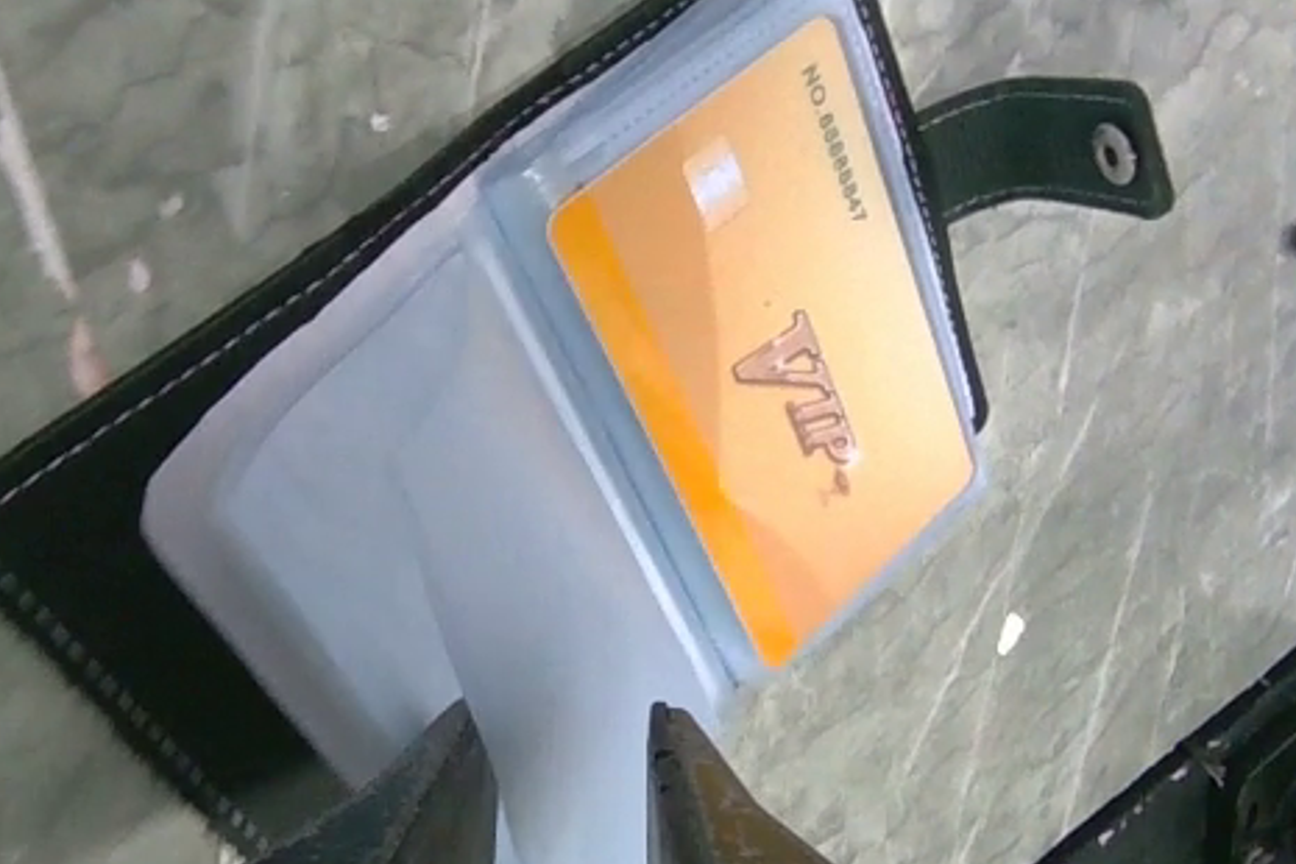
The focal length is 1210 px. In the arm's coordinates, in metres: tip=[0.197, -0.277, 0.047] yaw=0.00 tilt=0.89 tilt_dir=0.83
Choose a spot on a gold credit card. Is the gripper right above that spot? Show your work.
Gold credit card: at (726, 243)
Spot straight below the gripper: (490, 685)
Error right in the picture: about 0.037 m
Error up in the picture: about 0.058 m
Picture right, in the arm's axes = (cos(yaw), sin(yaw)) = (cos(0.00), sin(0.00)) = (1.000, 0.000)
Picture up, in the arm's axes = (-sin(yaw), cos(yaw)) = (0.000, 1.000)
Move = error right * picture right + error up * picture up = 0.037 * (1.000, 0.000) + 0.058 * (0.000, 1.000) = (0.037, 0.058) m
New position = tip + move = (0.197, -0.277) + (0.037, 0.058) = (0.234, -0.219) m
Distance to move = sqrt(0.037^2 + 0.058^2) = 0.069 m
Lined up (within 0.02 m)? 0.069 >= 0.02, so no
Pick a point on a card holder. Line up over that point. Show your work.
Card holder: at (37, 528)
Spot straight below the gripper: (490, 685)
Error right in the picture: about -0.051 m
Error up in the picture: about 0.026 m
Picture right, in the arm's axes = (cos(yaw), sin(yaw)) = (cos(0.00), sin(0.00)) = (1.000, 0.000)
Picture up, in the arm's axes = (-sin(yaw), cos(yaw)) = (0.000, 1.000)
Move = error right * picture right + error up * picture up = -0.051 * (1.000, 0.000) + 0.026 * (0.000, 1.000) = (-0.051, 0.026) m
New position = tip + move = (0.197, -0.277) + (-0.051, 0.026) = (0.146, -0.251) m
Distance to move = sqrt((-0.051)^2 + 0.026^2) = 0.057 m
Lined up to begin with (within 0.02 m)? 0.057 >= 0.02, so no
